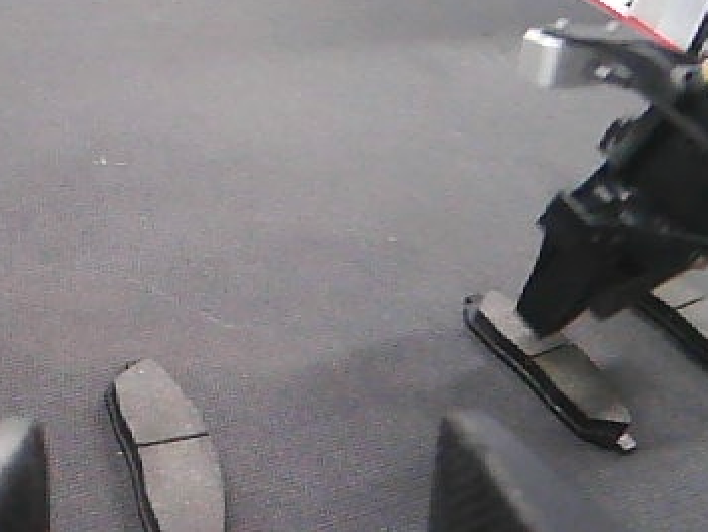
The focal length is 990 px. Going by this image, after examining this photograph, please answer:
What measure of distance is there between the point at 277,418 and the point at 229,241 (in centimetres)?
13.2

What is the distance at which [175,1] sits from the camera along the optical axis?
31.29 inches

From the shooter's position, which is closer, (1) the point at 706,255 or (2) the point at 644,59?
(2) the point at 644,59

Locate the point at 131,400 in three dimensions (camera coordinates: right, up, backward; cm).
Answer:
(-9.6, -5.8, -42.1)

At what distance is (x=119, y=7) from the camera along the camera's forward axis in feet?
2.498

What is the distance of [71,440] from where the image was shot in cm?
41.0

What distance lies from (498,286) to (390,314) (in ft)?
0.268

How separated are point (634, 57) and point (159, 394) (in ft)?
0.836

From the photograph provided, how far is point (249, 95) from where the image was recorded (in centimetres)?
69.6

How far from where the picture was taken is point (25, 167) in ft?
1.817

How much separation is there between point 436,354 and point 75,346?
18.6 centimetres

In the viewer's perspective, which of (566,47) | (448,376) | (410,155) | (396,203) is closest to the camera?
(566,47)

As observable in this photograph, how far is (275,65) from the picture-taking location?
2.450ft

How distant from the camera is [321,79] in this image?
748 mm

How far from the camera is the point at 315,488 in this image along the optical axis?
43.0cm

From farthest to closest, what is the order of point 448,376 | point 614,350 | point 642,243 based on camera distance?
point 614,350 → point 448,376 → point 642,243

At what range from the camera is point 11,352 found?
1.442 ft

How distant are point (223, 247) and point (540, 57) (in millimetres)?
205

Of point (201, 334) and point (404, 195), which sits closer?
point (201, 334)

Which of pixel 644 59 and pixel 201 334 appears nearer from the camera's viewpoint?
pixel 644 59

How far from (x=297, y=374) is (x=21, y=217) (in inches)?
6.88

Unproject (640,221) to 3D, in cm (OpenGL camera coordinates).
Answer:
(12.9, 2.0, -46.9)

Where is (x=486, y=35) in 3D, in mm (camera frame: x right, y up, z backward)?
(118, 208, -906)
